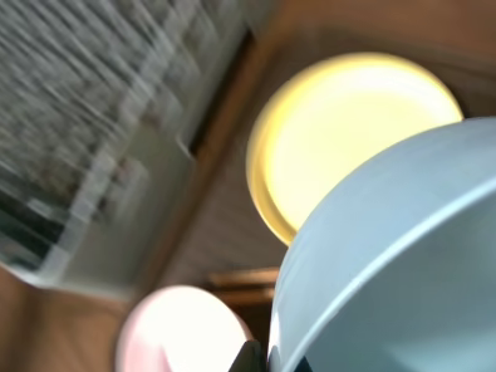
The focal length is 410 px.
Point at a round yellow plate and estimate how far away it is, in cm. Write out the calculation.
Position in the image: (364, 99)
Opposite edges: (250, 188), (421, 66)
Apparent span = √((421 − 250)² + (188 − 66)²) = 210 px
Real span ≈ 18.2 cm
Depth = focal length × real span ÷ apparent span = 410 × 18.2 ÷ 210 = 35.5 cm
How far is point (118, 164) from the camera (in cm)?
35.1
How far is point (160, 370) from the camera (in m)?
0.374
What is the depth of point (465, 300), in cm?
13.5
